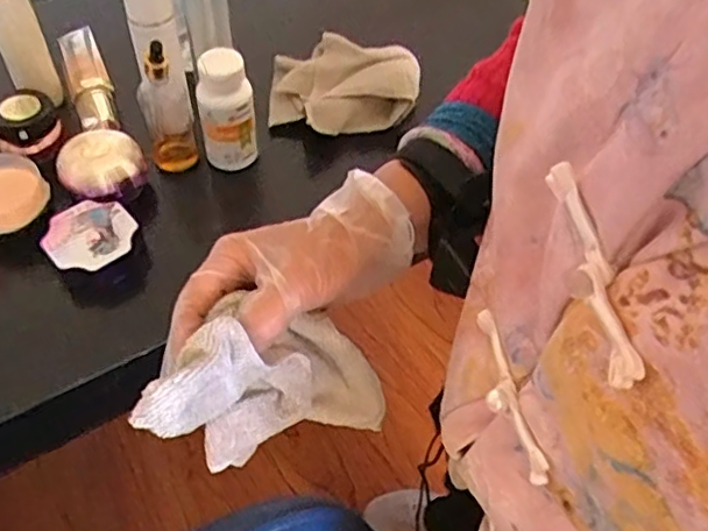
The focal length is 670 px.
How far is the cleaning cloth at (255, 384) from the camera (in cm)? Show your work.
Edge pixels: (133, 408), (386, 406)
True size ≈ 13.7 cm
Size in the image = √((386 − 133)² + (408 − 406)²) = 253 px
Distance = focal length × true size ÷ size in the image = 670 × 13.7 ÷ 253 = 36.3 cm
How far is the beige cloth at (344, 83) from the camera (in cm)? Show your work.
Edge pixels: (271, 83), (420, 83)
True size ≈ 15.7 cm
Size in the image = 420 − 271 = 149 px
Distance = focal length × true size ÷ size in the image = 670 × 15.7 ÷ 149 = 70.6 cm
